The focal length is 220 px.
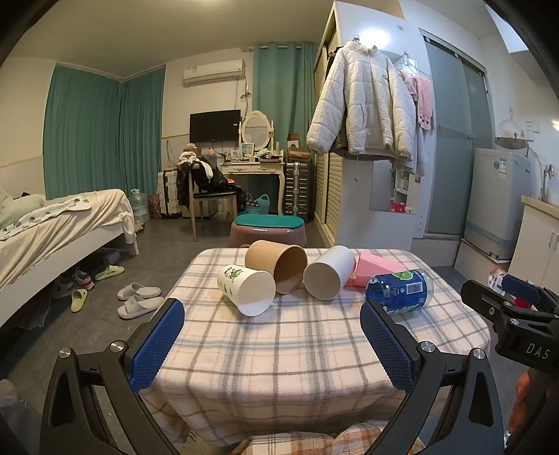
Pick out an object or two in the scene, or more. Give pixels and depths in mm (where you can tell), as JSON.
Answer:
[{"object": "printed white cup", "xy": [246, 290], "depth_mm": 299}, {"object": "brown cup", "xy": [277, 266]}, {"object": "checked table", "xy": [314, 349], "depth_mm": 249}, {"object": "plain white cup", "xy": [328, 272], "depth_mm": 332}]

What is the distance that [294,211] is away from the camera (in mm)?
2481

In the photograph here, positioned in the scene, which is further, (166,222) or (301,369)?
(166,222)

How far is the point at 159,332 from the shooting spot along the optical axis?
0.078 meters

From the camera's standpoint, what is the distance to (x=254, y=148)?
255.0 cm

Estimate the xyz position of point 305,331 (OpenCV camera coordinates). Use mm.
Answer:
(49, 130, 283)

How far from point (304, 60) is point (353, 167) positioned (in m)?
2.134

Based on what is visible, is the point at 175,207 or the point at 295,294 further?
the point at 175,207

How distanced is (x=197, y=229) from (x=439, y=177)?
2.378 metres

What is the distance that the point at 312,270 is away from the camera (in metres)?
0.349

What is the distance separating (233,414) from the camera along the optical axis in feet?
0.653

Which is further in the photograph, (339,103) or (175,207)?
(175,207)

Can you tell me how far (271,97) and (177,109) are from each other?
1385 millimetres

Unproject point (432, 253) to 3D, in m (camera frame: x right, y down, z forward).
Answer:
(1.324, 0.114, 1.404)

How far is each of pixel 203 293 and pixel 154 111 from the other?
136.68 inches

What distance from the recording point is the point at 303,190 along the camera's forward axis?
2409 millimetres

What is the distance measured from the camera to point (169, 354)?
228mm

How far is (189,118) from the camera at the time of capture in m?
2.555
